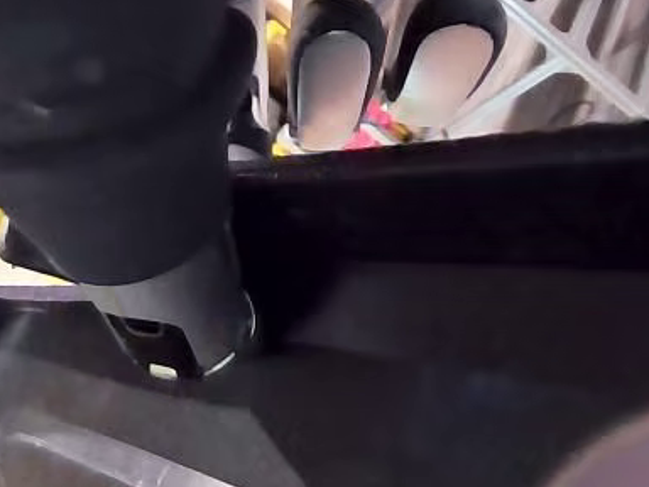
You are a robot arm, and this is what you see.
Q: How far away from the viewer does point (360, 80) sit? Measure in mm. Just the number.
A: 132
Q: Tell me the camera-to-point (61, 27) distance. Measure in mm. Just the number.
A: 47
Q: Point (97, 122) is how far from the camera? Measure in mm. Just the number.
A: 58
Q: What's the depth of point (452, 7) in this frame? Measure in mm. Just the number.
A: 116
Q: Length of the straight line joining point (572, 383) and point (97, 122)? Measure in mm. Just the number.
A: 90
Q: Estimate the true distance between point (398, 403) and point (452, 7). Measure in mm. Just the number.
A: 85
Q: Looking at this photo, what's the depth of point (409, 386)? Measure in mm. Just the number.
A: 107
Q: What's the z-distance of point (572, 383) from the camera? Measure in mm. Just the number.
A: 99
